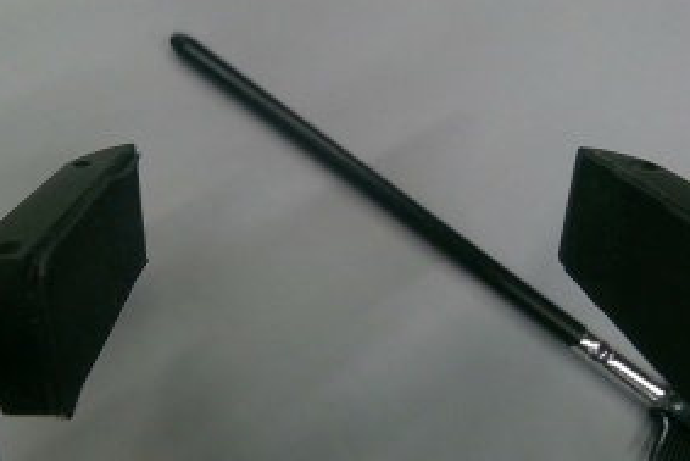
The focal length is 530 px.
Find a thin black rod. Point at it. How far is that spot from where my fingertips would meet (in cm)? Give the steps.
Where the fingertips would meet: at (344, 203), depth ≈ 11.4 cm
Thin black rod: at (254, 98), depth ≈ 12.5 cm
Forward = object depth - fingertip depth = 12.5 - 11.4 = 1.1 cm
Right of the fingertips ≈ -2.0 cm
Down from the fingertips ≈ -2.4 cm
Total distance = sqrt(forward^2 + right^2 + down^2) = sqrt(1.1^2 + (-2.0)^2 + (-2.4)^2) = 3.3 cm
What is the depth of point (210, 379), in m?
0.11
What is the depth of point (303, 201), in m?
0.12
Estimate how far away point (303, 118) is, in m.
0.13
